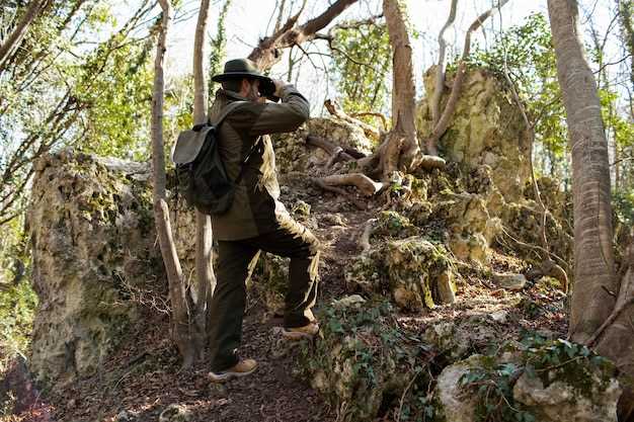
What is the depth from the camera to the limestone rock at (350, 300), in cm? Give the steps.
Opposite edges: (332, 302), (366, 300)
Actual size parallel to the image plane ~ 31.1 cm
Apparent size = sqrt((366 - 332)**2 + (302 - 300)**2) = 34 px
Focal length ~ 490 px
Distance from the camera = focal length * actual size / apparent size = 490 * 31.1 / 34 = 448.2 cm
